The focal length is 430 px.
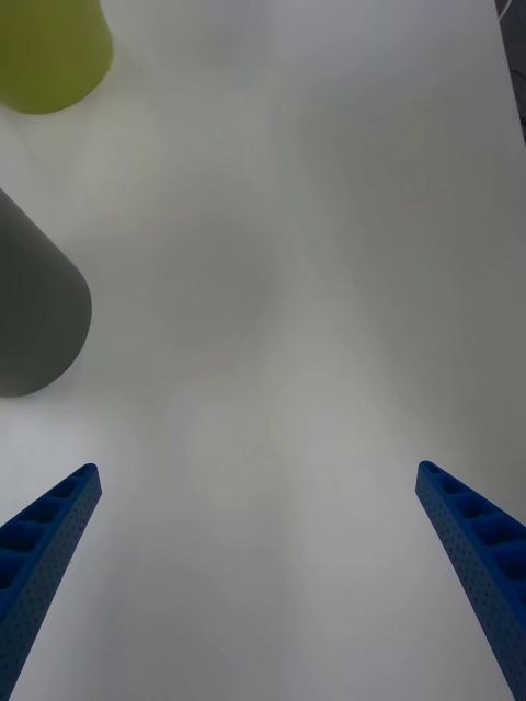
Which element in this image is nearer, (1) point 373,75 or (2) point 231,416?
(2) point 231,416

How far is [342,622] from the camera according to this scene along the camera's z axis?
13.19 inches

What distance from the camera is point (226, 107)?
18.48 inches

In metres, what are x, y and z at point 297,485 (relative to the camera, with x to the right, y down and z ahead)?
(0.030, 0.113, 0.364)

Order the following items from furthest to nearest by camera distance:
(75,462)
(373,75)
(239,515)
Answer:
(373,75) > (75,462) > (239,515)

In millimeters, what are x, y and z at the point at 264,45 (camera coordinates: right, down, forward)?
(3, -348, 483)

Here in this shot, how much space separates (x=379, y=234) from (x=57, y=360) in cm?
32.5

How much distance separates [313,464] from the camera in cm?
36.7

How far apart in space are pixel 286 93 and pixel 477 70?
19.6 centimetres

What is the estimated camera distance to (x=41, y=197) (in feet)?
1.558

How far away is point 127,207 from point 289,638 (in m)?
0.431

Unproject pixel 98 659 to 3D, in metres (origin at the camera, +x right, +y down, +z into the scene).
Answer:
(-0.135, 0.254, 0.352)

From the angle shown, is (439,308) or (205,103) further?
(205,103)

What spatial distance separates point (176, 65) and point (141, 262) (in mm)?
249

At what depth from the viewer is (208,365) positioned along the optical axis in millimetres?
401

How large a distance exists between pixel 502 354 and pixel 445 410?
0.232ft

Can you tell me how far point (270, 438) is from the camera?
1.236ft

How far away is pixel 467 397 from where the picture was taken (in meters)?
0.365

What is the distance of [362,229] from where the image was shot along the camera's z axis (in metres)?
0.414

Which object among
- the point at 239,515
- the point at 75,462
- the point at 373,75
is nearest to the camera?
the point at 239,515

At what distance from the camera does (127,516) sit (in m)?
0.376

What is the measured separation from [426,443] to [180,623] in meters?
0.252

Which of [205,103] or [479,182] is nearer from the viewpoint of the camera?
[479,182]
